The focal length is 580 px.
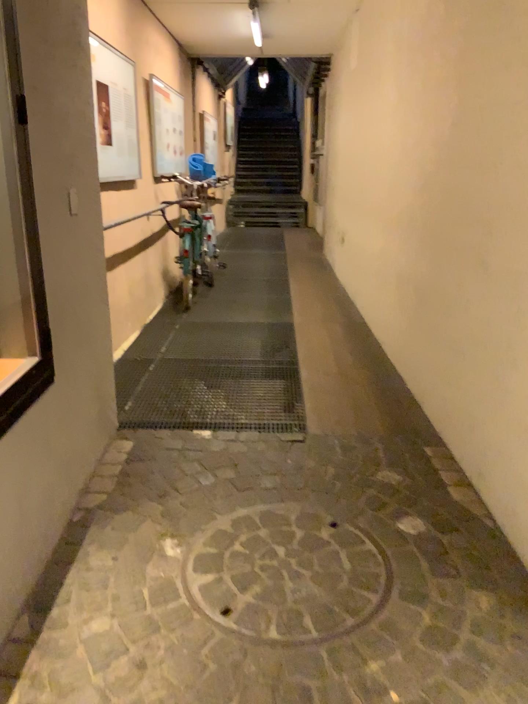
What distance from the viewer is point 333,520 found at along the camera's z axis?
2.11 meters

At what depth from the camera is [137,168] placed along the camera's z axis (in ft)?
15.0

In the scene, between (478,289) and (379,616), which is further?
(478,289)

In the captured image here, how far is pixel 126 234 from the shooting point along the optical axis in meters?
4.29

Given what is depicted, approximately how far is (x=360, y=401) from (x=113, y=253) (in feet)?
6.56

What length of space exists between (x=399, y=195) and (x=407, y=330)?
92cm

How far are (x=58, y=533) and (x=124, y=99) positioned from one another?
3139mm

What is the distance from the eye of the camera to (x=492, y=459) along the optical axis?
217 cm

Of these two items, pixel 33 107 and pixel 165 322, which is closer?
pixel 33 107

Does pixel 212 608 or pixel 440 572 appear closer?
pixel 212 608

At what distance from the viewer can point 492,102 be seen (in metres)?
2.19

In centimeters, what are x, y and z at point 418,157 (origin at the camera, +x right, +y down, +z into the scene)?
(87, -106, 329)

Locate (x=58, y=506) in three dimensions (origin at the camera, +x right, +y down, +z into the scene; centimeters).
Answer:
(-68, 53, 193)

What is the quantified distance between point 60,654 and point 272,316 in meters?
3.65

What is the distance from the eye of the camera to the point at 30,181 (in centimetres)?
171

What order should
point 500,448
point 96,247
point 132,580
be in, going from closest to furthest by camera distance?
point 132,580
point 500,448
point 96,247

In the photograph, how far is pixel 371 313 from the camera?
4.66 metres

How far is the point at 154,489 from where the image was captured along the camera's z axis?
2297 mm

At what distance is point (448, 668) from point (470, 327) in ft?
4.37

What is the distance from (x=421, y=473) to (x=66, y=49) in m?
2.04

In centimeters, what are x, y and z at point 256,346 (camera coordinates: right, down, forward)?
(-5, 2, 414)

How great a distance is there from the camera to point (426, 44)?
124 inches

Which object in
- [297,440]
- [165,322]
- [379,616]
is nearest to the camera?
[379,616]
